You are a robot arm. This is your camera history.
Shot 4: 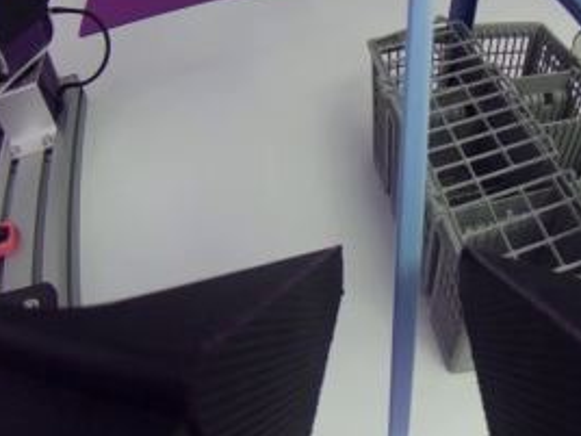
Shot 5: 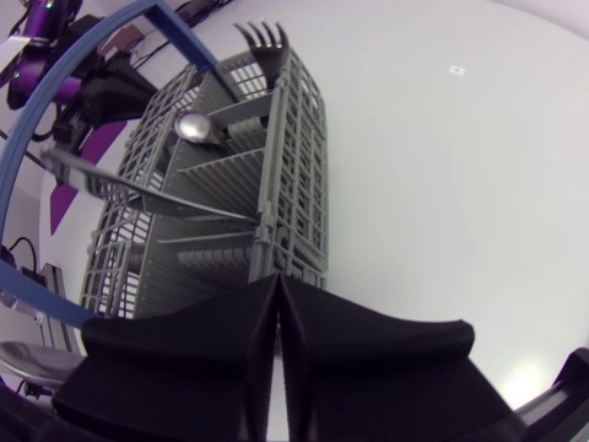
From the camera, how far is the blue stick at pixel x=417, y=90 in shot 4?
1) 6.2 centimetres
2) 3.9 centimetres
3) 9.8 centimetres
3
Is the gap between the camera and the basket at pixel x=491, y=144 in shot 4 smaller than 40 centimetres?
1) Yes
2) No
1
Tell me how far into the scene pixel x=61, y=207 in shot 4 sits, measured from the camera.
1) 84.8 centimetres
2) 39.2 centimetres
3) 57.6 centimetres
2
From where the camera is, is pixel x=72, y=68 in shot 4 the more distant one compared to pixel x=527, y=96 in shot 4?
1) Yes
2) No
1
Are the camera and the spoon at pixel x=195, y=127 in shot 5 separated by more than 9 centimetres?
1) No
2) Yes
2
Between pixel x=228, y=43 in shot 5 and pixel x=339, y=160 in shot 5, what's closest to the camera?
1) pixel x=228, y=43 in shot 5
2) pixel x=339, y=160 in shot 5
2
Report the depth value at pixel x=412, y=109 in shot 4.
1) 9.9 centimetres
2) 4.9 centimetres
1
